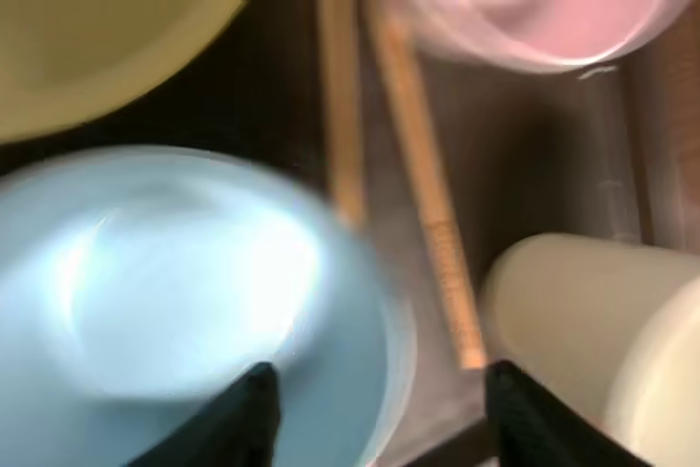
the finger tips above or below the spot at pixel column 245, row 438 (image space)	above
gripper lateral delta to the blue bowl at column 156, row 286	left by 7.3 cm
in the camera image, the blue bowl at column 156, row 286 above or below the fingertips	above
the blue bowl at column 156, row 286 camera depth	13.9 cm
